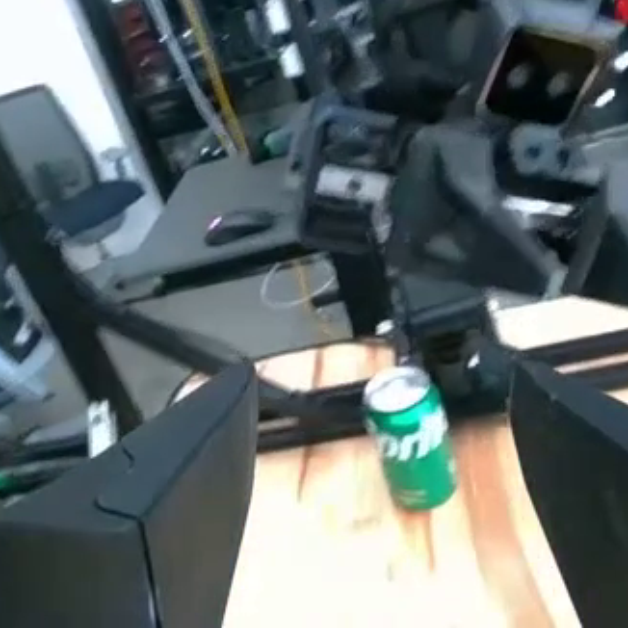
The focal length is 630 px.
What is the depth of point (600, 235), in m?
0.246
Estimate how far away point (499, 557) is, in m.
0.505
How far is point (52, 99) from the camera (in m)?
3.210
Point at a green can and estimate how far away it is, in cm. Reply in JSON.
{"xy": [409, 438], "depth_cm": 51.9}
